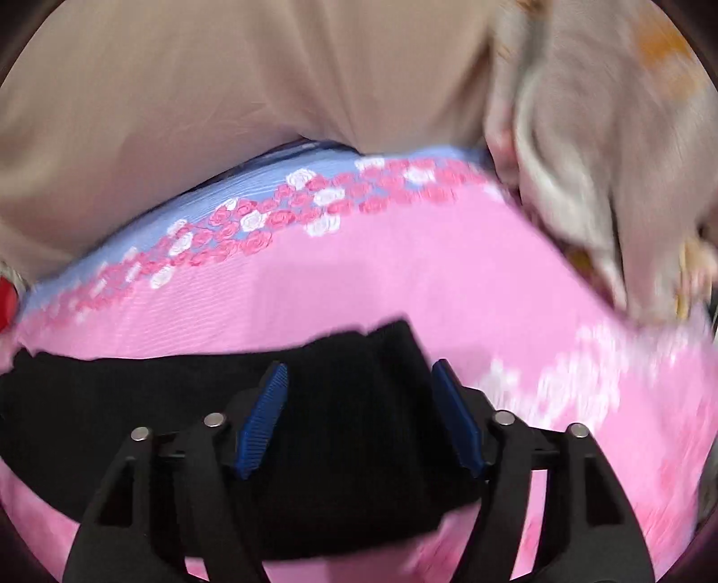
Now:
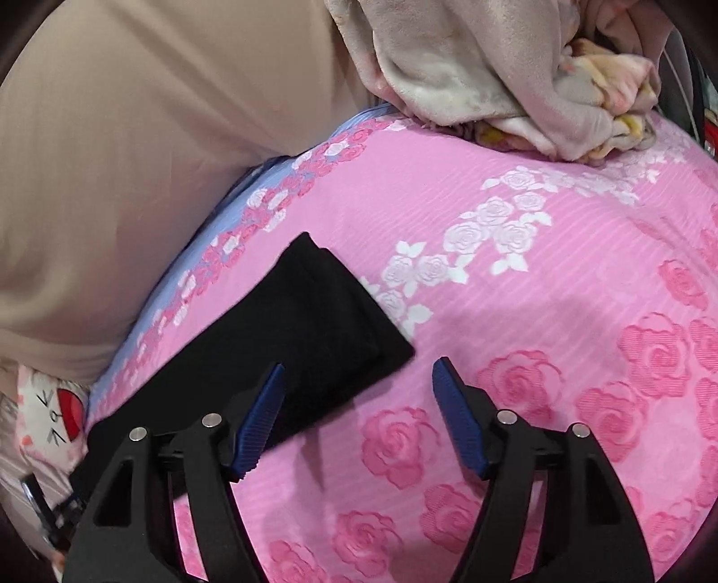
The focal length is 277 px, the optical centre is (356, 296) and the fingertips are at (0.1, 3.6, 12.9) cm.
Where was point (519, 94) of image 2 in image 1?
[627, 244]
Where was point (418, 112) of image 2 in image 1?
[530, 197]
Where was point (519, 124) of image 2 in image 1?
[613, 271]
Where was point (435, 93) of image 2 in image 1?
[561, 196]
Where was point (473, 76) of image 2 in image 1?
[597, 198]
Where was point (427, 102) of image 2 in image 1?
[549, 198]
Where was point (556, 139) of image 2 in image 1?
[631, 296]
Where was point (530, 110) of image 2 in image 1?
[628, 264]
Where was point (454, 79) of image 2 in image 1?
[581, 191]
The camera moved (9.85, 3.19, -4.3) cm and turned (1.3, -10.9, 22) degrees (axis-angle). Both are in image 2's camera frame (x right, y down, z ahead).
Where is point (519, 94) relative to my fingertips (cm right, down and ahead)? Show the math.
In image 1: (627, 244)
Lens distortion: too large to triangulate
Estimated depth: about 14.5 cm
Right of the camera: about 12.9 cm
Down from the camera: about -16.0 cm
From the fingertips = (right, down, depth) - fingertips = (12.9, -16.0, 14.5) - (0.1, 3.6, 12.9) = (12.8, -19.6, 1.6) cm
If I closed now, would that point be between the fingertips? no
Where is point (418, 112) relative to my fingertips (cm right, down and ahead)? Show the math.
In image 1: (530, 197)
Lens distortion: too large to triangulate
Estimated depth: about 22.6 cm
Right of the camera: about 6.2 cm
Down from the camera: about -18.3 cm
From the fingertips = (right, down, depth) - fingertips = (6.2, -18.3, 22.6) - (0.1, 3.6, 12.9) = (6.1, -21.9, 9.7) cm
If I closed now, would that point be between the fingertips? no
